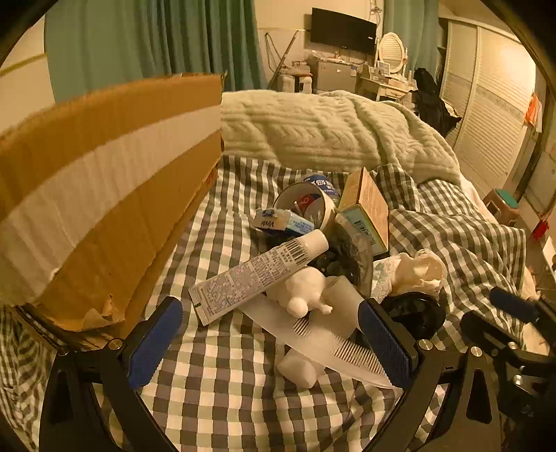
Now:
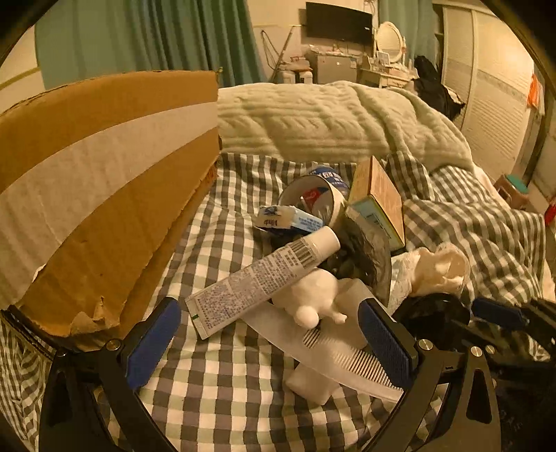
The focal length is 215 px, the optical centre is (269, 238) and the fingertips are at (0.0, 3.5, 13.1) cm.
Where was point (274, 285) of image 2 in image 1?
[270, 278]
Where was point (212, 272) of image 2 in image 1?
[214, 266]
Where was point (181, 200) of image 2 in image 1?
[183, 203]
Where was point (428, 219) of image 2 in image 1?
[412, 228]
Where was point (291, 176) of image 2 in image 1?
[286, 181]
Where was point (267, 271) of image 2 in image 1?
[264, 265]
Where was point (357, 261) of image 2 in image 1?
[343, 263]
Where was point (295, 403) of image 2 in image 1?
[285, 386]
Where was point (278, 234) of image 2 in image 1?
[274, 235]
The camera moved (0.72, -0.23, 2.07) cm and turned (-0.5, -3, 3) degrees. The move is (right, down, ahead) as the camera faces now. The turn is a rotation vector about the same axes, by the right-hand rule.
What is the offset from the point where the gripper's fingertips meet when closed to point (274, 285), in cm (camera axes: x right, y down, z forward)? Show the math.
In image 1: (270, 278)
Lens distortion: small
With the camera's turn undone = (270, 278) rotated by (0.5, 3, -3) degrees = (283, 276)
Shift in x = 283 - 274 = 9 px, too small to triangulate
Estimated depth ≈ 13.7 cm
Right of the camera = (x - centre x) · depth / focal length = (274 - 269) · 13.7 / 215 = 0.3 cm
Down from the camera = (y - centre y) · depth / focal length = (285 - 238) · 13.7 / 215 = 3.0 cm
Offset = (right, down, depth) - fingertips = (0.3, 3.0, 13.7) - (0.0, 3.5, 13.1) = (0.3, -0.5, 0.6) cm
Would closing now pinch that exact spot? maybe
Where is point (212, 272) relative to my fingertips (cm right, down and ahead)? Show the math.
In image 1: (214, 266)
Lens distortion: small
With the camera's turn undone = (214, 266) rotated by (0.5, 3, -3) degrees = (227, 266)
Shift in x = 227 - 212 = 15 px
Pixels from centre = 227 - 269 = -42 px
Depth = (focal length · move right - pixels from centre · move ahead) / shift = (215 · 0.72 - (-42) · 2.07) / 15 = (154.8 - (-86.94)) / 15 = 241.74 / 15 = 16.1 cm
Right of the camera ≈ -4.4 cm
Down from the camera ≈ 2.7 cm
Offset = (right, down, depth) - fingertips = (-4.4, 2.7, 16.1) - (0.0, 3.5, 13.1) = (-4.4, -0.8, 3.0) cm
Would closing now pinch that exact spot? no
